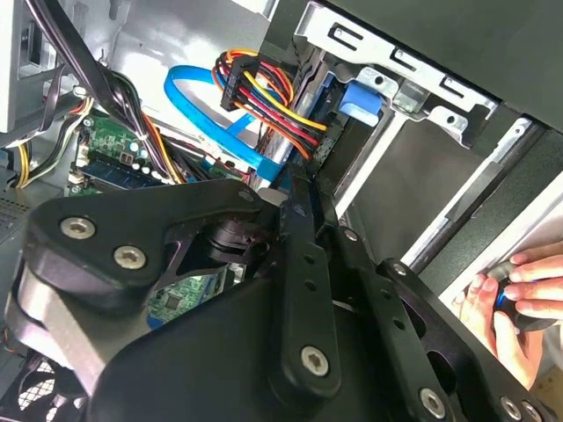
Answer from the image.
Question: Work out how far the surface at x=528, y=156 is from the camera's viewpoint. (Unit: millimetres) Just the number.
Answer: 137

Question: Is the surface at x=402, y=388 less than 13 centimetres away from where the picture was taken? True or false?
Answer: true

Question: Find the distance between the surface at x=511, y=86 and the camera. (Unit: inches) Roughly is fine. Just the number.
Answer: 5

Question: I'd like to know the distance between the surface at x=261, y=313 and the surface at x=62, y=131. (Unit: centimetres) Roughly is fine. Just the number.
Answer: 30

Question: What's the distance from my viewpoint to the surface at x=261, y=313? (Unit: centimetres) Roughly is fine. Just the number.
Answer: 8

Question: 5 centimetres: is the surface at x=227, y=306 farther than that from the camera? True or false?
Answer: true

